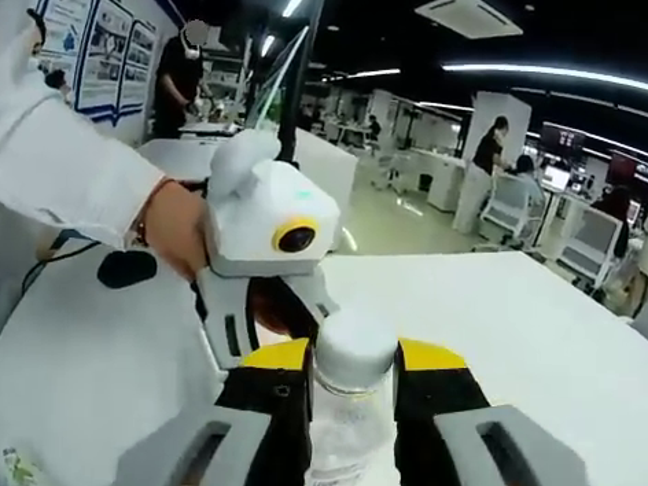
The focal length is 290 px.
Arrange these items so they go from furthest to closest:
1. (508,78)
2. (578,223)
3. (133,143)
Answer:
(508,78) → (133,143) → (578,223)

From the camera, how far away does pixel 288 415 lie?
0.066 metres

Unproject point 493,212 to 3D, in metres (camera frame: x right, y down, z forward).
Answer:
(1.713, -0.280, 2.572)

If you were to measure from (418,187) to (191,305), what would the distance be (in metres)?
4.791

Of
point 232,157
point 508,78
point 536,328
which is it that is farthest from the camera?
point 508,78

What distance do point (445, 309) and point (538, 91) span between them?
586.5 cm

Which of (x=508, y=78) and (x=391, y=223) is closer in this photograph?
(x=391, y=223)

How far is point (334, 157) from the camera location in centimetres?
186.2

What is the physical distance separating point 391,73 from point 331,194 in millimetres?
4029

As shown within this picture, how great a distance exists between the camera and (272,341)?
0.336 m

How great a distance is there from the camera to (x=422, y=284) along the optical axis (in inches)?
20.61

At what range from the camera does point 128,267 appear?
1.191ft

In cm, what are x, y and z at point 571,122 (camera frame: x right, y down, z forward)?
(444.6, -204.0, 344.3)

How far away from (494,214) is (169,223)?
3001 mm

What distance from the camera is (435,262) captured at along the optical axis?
0.617m

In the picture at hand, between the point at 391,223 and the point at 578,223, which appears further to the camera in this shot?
the point at 391,223

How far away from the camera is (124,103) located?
100.47 inches

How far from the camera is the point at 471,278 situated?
57.6 centimetres

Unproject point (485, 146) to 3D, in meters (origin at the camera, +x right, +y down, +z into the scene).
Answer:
(1.881, -1.102, 2.875)

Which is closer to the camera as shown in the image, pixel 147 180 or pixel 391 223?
pixel 147 180

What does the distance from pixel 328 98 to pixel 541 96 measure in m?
4.219

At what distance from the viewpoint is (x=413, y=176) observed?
464.0cm

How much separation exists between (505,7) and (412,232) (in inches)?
104.33
